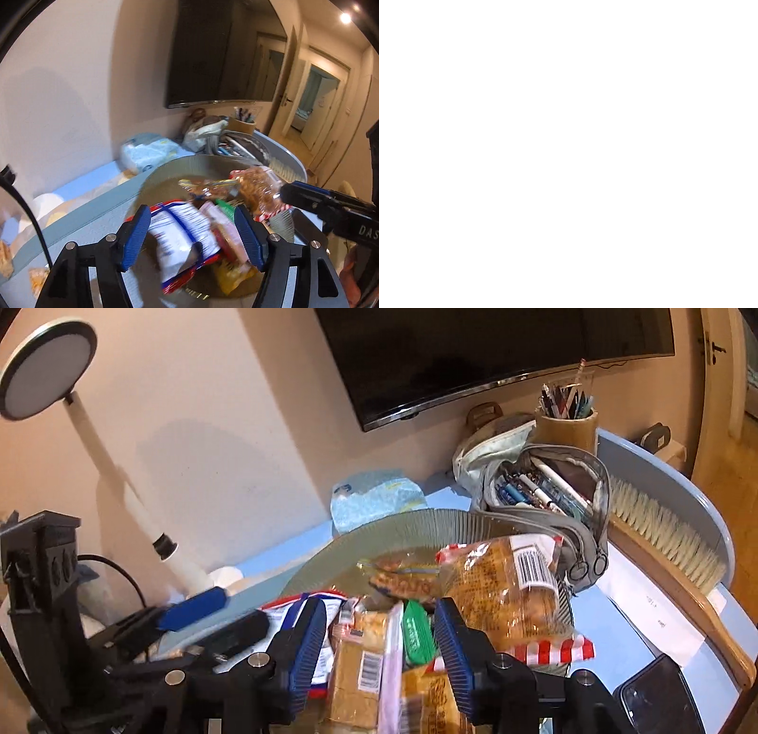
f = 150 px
Could you estimate how far pixel (156, 182) is from the camera?
[A] 23.8 centimetres
[B] 11.6 centimetres
[C] 49.0 centimetres
[D] 5.6 centimetres
[A] 23.8 centimetres
Tell me if pixel (175, 133) is farther away than pixel (197, 38).
[A] Yes
[B] No
[A] Yes
Any idea how far pixel (156, 182) is from pixel (293, 273)?
[A] 33.1 centimetres
[B] 15.5 centimetres
[A] 33.1 centimetres
Let me know the depth of pixel (90, 58).
[A] 35.2 centimetres
[B] 61.5 centimetres
[C] 11.5 centimetres
[D] 20.1 centimetres
[D] 20.1 centimetres
Which one is deeper in the image, pixel (293, 273) or pixel (238, 80)?
[A] pixel (238, 80)
[B] pixel (293, 273)
[A] pixel (238, 80)
How far away does pixel (83, 207) sit from the point where this was shot?
[A] 40.3 centimetres
[B] 21.6 centimetres
[B] 21.6 centimetres
